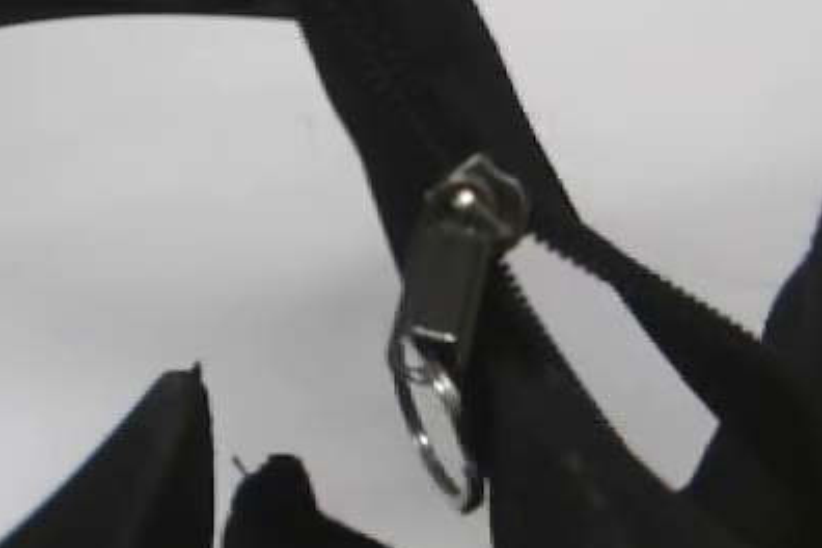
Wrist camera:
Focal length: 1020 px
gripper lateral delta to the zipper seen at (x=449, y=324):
Right: 1 cm.
